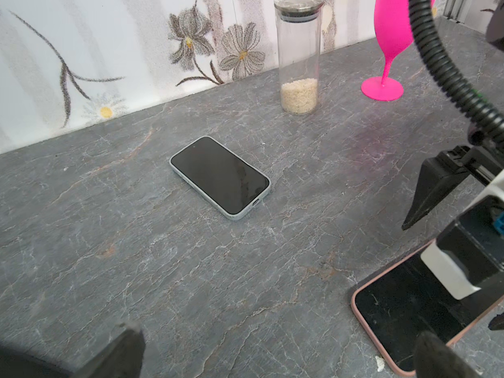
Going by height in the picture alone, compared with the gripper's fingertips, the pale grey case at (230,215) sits higher.
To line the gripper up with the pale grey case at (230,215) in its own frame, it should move 2 inches left and 4 inches down.
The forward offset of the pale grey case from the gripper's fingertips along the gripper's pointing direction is 9 inches.
